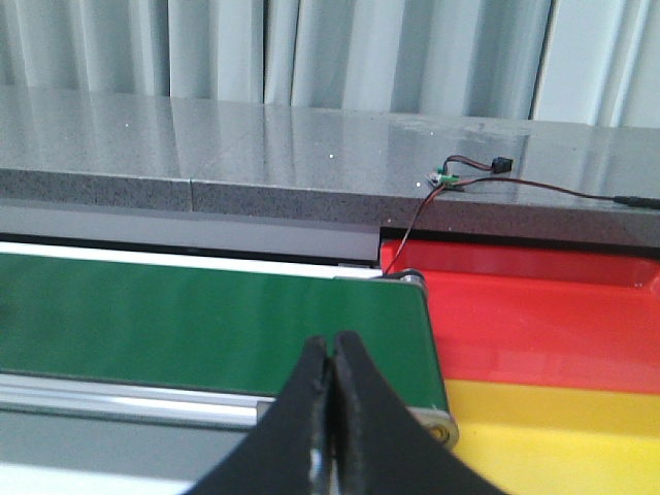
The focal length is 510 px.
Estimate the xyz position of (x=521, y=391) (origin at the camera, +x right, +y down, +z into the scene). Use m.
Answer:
(0.142, 0.114, 0.374)

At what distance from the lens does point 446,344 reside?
465mm

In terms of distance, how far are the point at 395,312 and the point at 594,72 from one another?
0.927 metres

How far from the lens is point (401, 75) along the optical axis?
3.640ft

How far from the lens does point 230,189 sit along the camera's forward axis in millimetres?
589

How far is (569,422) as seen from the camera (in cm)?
37.3

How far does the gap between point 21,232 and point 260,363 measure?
461 millimetres

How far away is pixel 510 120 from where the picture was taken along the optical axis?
1100mm

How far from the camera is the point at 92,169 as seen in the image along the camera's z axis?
609 millimetres

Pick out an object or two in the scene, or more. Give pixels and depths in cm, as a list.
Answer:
- yellow tray (561,437): 36.8 cm
- red tray (536,316): 52.2 cm

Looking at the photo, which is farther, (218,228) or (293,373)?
(218,228)

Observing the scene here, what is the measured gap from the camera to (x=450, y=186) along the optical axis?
0.605m

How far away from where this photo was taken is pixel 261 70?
1.137 m

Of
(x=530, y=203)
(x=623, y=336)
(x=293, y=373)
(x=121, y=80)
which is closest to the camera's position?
(x=293, y=373)

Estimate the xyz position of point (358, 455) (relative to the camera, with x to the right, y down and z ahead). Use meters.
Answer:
(0.004, 0.030, 0.069)

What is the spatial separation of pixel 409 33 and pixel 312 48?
208 millimetres

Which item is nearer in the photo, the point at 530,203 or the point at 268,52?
the point at 530,203

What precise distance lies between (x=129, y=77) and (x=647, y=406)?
118.5 centimetres
